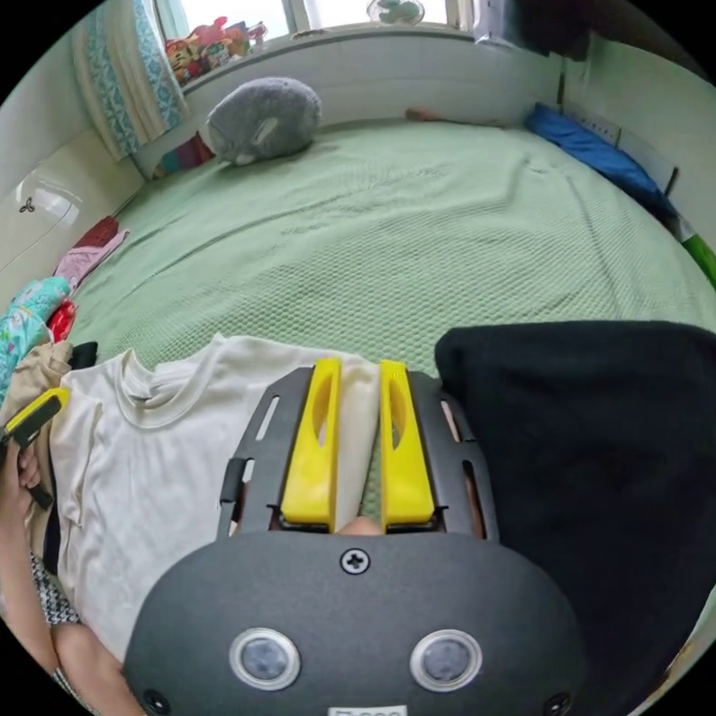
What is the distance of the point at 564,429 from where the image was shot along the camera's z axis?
0.300 feet

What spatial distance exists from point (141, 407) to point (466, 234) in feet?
1.598

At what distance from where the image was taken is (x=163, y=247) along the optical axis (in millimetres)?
484

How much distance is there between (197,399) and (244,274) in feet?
0.636

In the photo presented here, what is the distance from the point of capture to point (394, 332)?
0.241m

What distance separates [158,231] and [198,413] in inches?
27.89

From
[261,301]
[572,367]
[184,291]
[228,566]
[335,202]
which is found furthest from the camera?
[335,202]

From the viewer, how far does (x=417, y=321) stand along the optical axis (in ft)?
0.800

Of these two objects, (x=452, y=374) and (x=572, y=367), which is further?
(x=452, y=374)

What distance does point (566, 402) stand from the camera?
0.096 m

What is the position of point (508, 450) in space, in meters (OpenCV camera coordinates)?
(0.070, 0.043, 0.100)

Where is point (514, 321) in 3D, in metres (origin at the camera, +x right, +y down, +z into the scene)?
(0.155, -0.037, 0.221)

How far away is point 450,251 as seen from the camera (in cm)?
28.8

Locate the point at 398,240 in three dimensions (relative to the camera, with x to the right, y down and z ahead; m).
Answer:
(0.053, -0.155, 0.312)

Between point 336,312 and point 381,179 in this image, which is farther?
point 381,179

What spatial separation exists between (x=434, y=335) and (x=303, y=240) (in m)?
0.250

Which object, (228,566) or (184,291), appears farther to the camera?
(184,291)

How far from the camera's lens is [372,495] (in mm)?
166

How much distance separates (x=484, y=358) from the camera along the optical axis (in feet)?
0.429

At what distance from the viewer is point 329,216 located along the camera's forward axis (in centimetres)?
39.5

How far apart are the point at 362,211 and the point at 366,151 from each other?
1.364ft

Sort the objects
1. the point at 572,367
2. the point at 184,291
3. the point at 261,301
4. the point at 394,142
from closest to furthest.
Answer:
the point at 572,367 < the point at 261,301 < the point at 184,291 < the point at 394,142

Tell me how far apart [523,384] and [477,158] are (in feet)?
2.267
